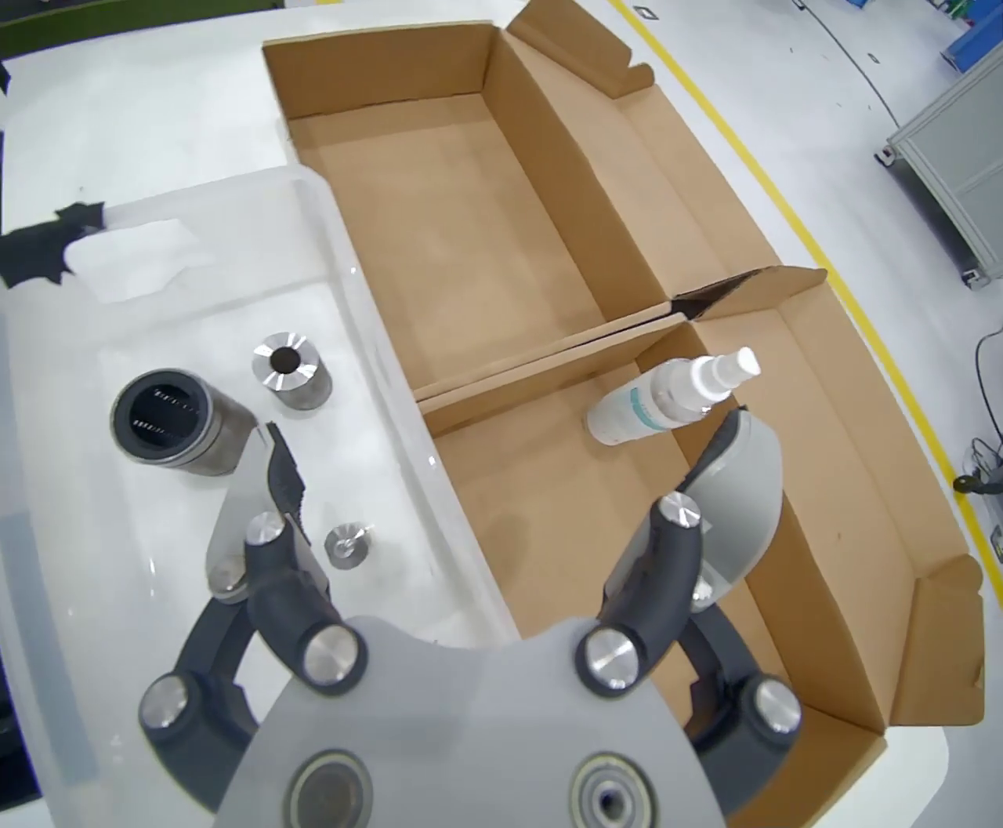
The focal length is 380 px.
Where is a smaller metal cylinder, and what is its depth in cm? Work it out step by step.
Location: (287, 363)
Edges: (272, 392), (315, 349)
Apparent size = √((315 − 272)² + (392 − 349)²) = 61 px
Real size ≈ 3.6 cm
Depth = focal length × real size ÷ apparent size = 380 × 3.6 ÷ 61 = 22.4 cm
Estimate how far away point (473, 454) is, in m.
0.281
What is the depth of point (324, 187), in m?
0.213
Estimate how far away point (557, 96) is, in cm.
32.8
